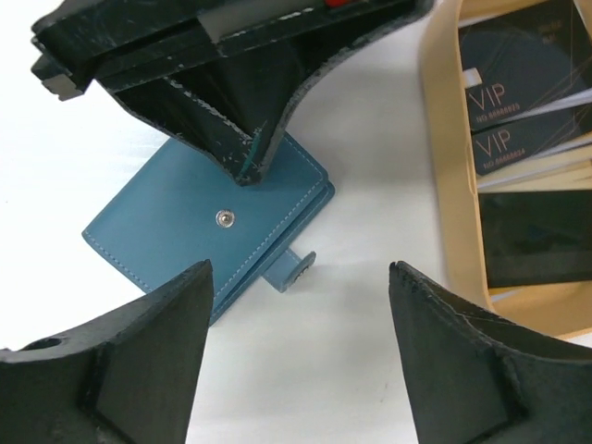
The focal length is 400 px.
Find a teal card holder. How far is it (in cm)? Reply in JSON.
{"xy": [182, 217], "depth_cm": 19.4}
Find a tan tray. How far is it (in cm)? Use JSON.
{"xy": [566, 310], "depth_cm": 22.4}
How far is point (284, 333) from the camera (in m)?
0.224
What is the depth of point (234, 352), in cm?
22.1
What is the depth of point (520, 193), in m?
0.214
